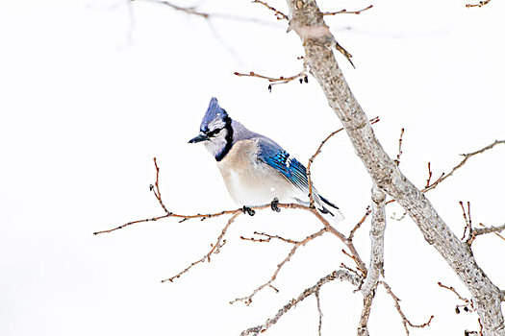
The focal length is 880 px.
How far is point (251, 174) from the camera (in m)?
1.371
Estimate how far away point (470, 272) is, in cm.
106.4
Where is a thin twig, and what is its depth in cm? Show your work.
Position in the image: (280, 267)
Edges: (232, 303), (326, 228)
Apparent size = √((326 − 232)² + (303 − 228)²) = 120 px
True size ≈ 17.0 cm
Distance = focal length × true size ÷ apparent size = 880 × 17.0 ÷ 120 = 124.7 cm
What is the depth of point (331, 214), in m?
1.416
